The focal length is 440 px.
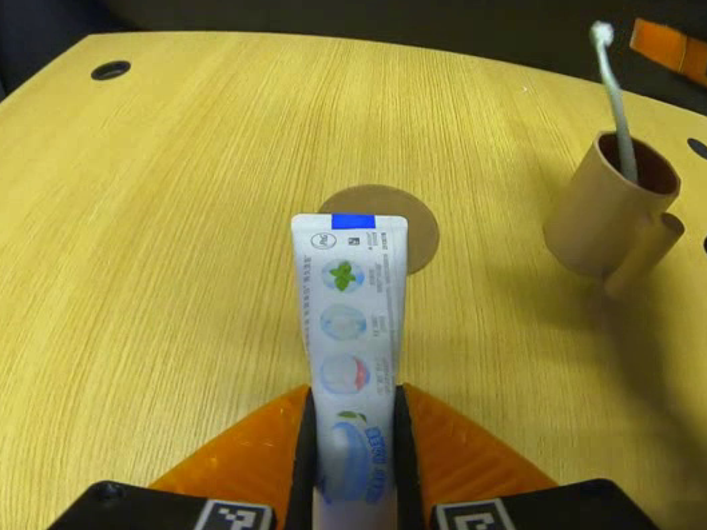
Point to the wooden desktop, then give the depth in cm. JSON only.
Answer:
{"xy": [86, 266], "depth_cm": 26.0}

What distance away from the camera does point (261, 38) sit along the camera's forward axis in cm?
49.6

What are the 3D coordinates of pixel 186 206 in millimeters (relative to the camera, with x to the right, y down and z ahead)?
(-127, -48, 303)

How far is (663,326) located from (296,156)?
0.342 m

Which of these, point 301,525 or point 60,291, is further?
point 60,291

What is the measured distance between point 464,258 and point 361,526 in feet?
0.720

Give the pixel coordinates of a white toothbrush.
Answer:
(615,100)

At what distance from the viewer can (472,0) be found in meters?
0.442

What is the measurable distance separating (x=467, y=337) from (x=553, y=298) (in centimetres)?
7.8

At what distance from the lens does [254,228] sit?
297 millimetres

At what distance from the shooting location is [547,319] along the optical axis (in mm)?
268

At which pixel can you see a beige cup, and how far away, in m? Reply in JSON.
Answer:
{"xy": [610, 219], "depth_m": 0.252}

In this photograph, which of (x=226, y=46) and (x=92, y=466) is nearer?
(x=92, y=466)

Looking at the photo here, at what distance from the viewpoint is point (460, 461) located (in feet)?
0.325

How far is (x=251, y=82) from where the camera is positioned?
420mm

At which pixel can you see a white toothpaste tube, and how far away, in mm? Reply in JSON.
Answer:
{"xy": [346, 293], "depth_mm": 127}

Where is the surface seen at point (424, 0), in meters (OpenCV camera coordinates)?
(0.091, -0.387, 0.450)

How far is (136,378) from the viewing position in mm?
221

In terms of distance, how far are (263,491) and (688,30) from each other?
2.502 ft

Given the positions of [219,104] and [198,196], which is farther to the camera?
[219,104]

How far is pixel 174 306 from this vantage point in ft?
0.829

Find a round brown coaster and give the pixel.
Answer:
(409, 210)
